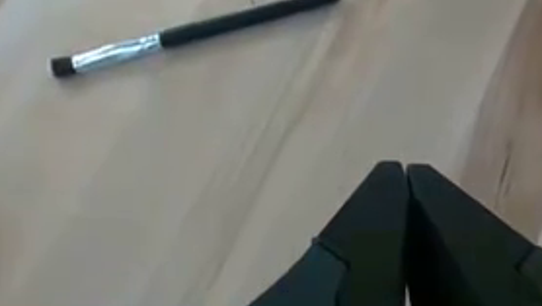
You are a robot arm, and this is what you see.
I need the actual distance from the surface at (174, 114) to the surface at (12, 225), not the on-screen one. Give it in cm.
About 8.1 cm.
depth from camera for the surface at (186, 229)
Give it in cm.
About 27.3 cm.
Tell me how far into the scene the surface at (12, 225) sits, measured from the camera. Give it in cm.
About 28.8 cm.
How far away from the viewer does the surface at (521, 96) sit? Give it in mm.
About 259 mm.
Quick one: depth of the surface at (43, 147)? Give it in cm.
About 29.4 cm.
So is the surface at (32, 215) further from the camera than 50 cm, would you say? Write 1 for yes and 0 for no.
0
